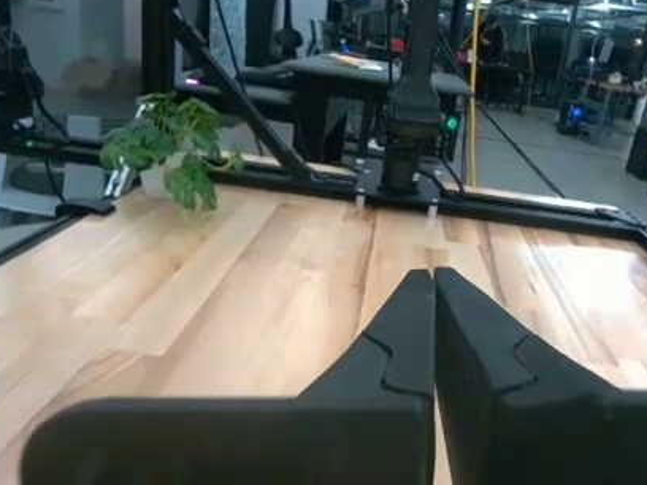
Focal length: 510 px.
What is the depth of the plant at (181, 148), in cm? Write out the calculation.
True size: about 12.8 cm
Opposite edges: (128, 122), (224, 170)
Apparent size = sqrt((224 - 128)^2 + (170 - 122)^2) = 107 px
Depth = focal length * true size / apparent size = 510 * 12.8 / 107 = 61.0 cm
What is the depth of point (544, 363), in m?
0.066
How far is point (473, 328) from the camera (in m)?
0.076
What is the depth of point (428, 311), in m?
0.082
